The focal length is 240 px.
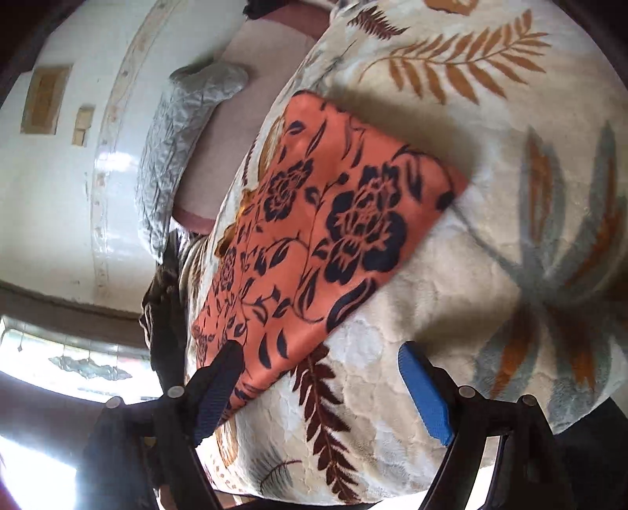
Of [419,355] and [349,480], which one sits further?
[349,480]

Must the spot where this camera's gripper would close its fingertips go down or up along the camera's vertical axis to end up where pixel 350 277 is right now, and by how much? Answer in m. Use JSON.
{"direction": "up", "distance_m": 0.036}

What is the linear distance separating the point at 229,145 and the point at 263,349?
581mm

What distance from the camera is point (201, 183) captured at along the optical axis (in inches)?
23.87

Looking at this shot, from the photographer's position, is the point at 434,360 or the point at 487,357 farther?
the point at 434,360

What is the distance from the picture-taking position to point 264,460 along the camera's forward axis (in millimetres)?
219

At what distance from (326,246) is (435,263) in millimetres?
68

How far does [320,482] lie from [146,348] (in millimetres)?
1393

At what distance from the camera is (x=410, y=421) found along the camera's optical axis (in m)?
0.108

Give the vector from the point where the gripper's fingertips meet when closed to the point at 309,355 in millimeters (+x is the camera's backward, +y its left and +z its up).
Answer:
(-54, 8, -26)

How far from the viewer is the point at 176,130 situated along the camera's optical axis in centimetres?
44.2

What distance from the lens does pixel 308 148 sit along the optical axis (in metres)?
0.198

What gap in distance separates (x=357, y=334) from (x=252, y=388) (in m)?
0.129

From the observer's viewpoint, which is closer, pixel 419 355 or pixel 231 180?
pixel 419 355

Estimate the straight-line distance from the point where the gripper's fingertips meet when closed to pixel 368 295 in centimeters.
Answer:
3.7

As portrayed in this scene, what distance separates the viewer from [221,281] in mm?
355

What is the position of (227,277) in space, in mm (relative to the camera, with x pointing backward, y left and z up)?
(-338, 134, -1)

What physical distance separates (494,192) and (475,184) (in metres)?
0.012

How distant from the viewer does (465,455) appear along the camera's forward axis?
0.043 meters

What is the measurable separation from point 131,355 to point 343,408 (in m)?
1.420

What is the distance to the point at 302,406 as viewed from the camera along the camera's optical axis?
179 millimetres

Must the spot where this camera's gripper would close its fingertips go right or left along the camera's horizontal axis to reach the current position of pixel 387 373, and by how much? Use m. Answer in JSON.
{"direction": "right", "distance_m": 0.039}

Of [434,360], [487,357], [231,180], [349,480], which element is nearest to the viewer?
[487,357]

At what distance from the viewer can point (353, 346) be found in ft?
0.497

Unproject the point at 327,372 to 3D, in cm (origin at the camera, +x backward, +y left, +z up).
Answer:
(-16.4, -0.7, -6.9)

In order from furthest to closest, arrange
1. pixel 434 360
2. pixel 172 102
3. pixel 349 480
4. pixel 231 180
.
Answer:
pixel 231 180 → pixel 172 102 → pixel 349 480 → pixel 434 360

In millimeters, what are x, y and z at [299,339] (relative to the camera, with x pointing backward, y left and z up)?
(-158, 12, -42)
